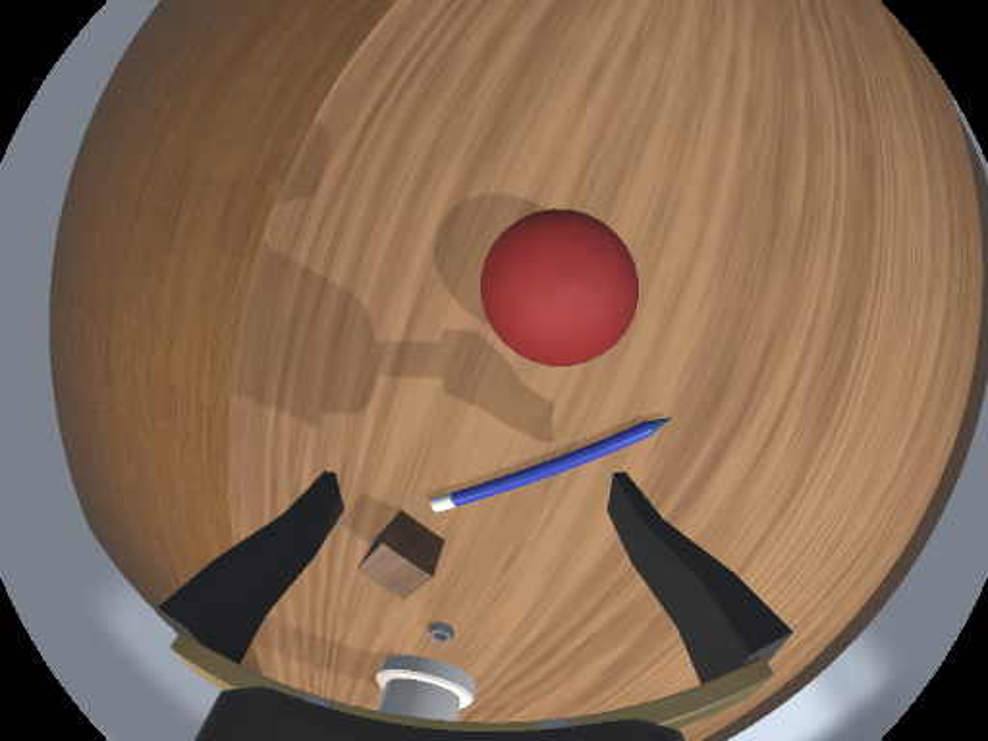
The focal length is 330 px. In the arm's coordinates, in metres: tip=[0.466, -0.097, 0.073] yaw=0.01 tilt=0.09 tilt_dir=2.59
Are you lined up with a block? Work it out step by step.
Block: pixel (402, 556)
Going straight down, the gripper lands at: (484, 448)
Gap right in the image ≈ -0.039 m
Gap up in the image ≈ -0.049 m
Image right, in the arm's axes = (cos(yaw), sin(yaw)) = (cos(0.01), sin(0.01)) = (1.000, 0.010)
Image up, in the arm's axes = (-sin(yaw), cos(yaw)) = (-0.010, 1.000)
Move = gap right · image right + gap up · image up = -0.039 · (1.000, 0.010) + (-0.049) · (-0.010, 1.000) = (-0.039, -0.049) m
New position = tip + move = (0.466, -0.097) + (-0.039, -0.049) = (0.427, -0.146) m
Distance to move = √((-0.039)² + (-0.049)²) = 0.063 m
Lined up (within 0.02 m)? 0.063 ≥ 0.02, so no
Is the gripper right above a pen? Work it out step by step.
Pen: pixel (548, 466)
Going straight down, the gripper lands at: (484, 448)
Gap right in the image ≈ 0.031 m
Gap up in the image ≈ -0.006 m
Image right, in the arm's axes = (cos(yaw), sin(yaw)) = (cos(0.01), sin(0.01)) = (1.000, 0.010)
Image up, in the arm's axes = (-sin(yaw), cos(yaw)) = (-0.010, 1.000)
Move = gap right · image right + gap up · image up = 0.031 · (1.000, 0.010) + (-0.006) · (-0.010, 1.000) = (0.031, -0.006) m
New position = tip + move = (0.466, -0.097) + (0.031, -0.006) = (0.497, -0.103) m
Distance to move = √(0.031² + (-0.006)²) = 0.032 m
Lined up (within 0.02 m)? 0.032 ≥ 0.02, so no
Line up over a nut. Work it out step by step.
Nut: pixel (440, 628)
Going straight down, the gripper lands at: (484, 448)
Gap right in the image ≈ -0.035 m
Gap up in the image ≈ -0.146 m
Image right, in the arm's axes = (cos(yaw), sin(yaw)) = (cos(0.01), sin(0.01)) = (1.000, 0.010)
Image up, in the arm's axes = (-sin(yaw), cos(yaw)) = (-0.010, 1.000)
Move = gap right · image right + gap up · image up = -0.035 · (1.000, 0.010) + (-0.146) · (-0.010, 1.000) = (-0.034, -0.146) m
New position = tip + move = (0.466, -0.097) + (-0.034, -0.146) = (0.432, -0.243) m
Distance to move = √((-0.034)² + (-0.146)²) = 0.150 m
Lined up already (within 0.02 m)? 0.150 ≥ 0.02, so no
